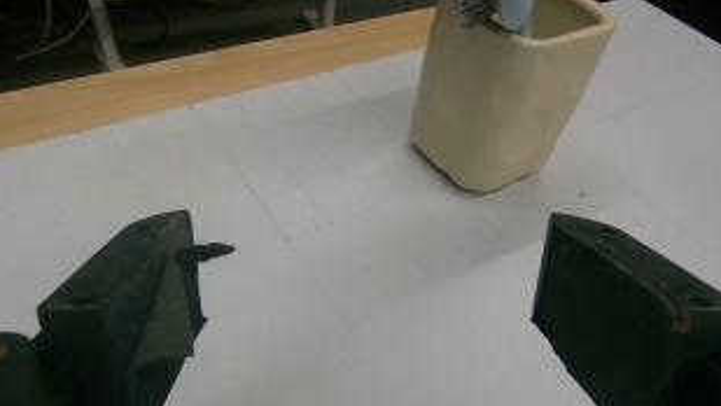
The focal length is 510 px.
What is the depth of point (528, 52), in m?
0.26
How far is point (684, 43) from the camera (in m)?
0.52
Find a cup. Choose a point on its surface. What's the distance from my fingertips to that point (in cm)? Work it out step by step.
Where the fingertips would meet: at (365, 256), depth: about 10.8 cm
Cup: at (507, 96), depth: about 27.6 cm
Ahead = object depth - fingertip depth = 27.6 - 10.8 = 16.8 cm
Right of the fingertips: about 8.5 cm
Down from the fingertips: about -9.5 cm
Distance = sqrt(ahead^2 + right^2 + down^2) = sqrt(16.8^2 + 8.5^2 + (-9.5)^2) = 21.1 cm
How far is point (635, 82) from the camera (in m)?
0.46
